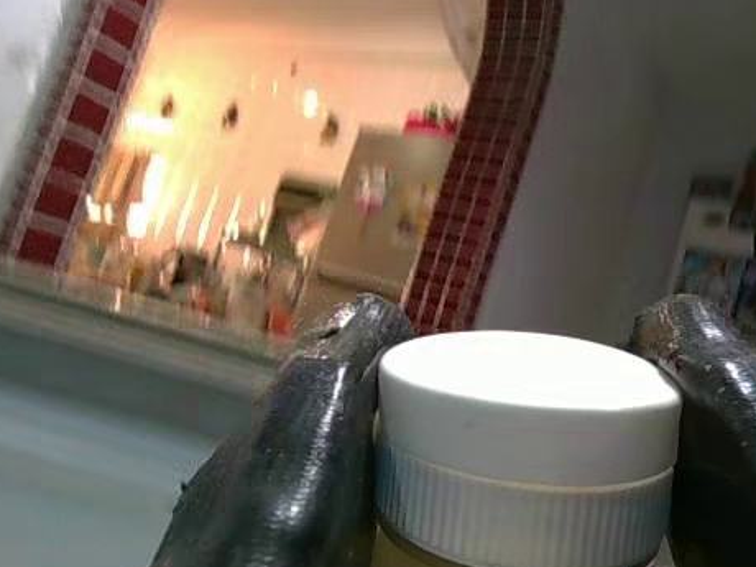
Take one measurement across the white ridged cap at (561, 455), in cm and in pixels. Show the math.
True span ≈ 3.2 cm
Endpoints: (379, 450), (675, 459)
Span in pixels = √((675 − 379)² + (459 − 450)²) = 296 px
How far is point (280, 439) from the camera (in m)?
0.065
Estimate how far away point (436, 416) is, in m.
0.067
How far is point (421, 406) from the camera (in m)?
0.068
